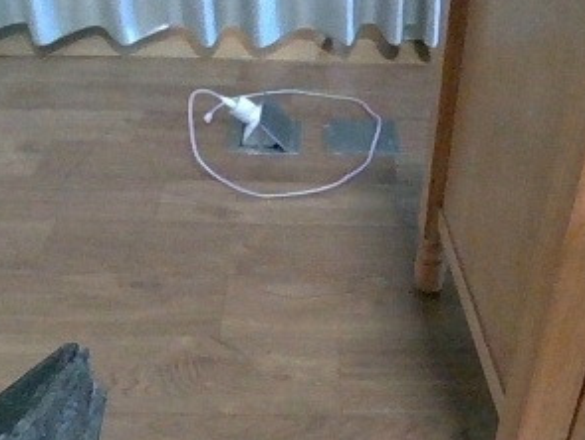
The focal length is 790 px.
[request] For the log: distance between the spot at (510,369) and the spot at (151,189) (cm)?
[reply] about 70.6 cm
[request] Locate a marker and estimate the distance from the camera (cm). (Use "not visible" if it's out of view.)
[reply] not visible
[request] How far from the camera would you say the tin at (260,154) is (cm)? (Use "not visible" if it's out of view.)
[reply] not visible
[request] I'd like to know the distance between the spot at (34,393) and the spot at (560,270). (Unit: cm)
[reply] about 42.2 cm
